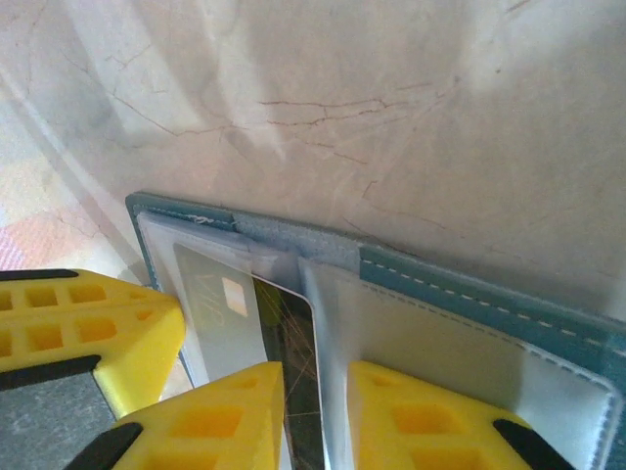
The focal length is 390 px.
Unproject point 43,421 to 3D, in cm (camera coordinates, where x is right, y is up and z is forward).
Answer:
(-6.4, -4.5, 9.2)

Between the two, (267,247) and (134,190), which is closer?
(267,247)

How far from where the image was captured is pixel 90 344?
0.10 metres

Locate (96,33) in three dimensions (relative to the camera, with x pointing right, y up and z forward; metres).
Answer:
(-0.063, 0.060, 0.113)

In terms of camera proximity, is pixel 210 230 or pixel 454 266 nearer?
pixel 454 266

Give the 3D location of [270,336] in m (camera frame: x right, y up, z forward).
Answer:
(-0.010, -0.027, 0.105)

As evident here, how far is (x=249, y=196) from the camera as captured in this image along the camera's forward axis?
102mm

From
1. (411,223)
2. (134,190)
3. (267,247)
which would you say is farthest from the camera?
(134,190)

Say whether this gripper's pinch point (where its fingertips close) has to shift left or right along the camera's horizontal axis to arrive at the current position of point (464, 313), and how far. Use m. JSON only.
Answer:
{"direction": "right", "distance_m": 0.027}

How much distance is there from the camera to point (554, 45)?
0.167ft

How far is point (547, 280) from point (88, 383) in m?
0.10

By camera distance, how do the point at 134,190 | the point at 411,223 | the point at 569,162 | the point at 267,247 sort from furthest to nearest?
the point at 134,190, the point at 267,247, the point at 411,223, the point at 569,162

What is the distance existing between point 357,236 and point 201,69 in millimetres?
55

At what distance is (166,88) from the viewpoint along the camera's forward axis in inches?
4.09

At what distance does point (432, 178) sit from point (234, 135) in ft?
0.17

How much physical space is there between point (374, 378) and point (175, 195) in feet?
0.28

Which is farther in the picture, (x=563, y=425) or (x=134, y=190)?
(x=134, y=190)

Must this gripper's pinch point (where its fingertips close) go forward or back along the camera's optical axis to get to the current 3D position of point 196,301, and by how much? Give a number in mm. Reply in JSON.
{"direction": "forward", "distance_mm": 31}

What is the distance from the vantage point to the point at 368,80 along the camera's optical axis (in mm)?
69

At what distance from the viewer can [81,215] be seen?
0.18 metres

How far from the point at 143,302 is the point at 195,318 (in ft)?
0.06

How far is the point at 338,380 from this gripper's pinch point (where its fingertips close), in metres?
0.008

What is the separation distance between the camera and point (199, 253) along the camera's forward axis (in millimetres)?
111

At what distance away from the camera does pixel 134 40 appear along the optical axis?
4.06 inches

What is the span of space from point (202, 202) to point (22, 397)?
6.5 centimetres

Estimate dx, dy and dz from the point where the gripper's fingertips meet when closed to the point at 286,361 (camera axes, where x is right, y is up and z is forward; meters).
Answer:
(-0.008, 0.001, 0.012)

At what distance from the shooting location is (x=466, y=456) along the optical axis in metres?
0.06
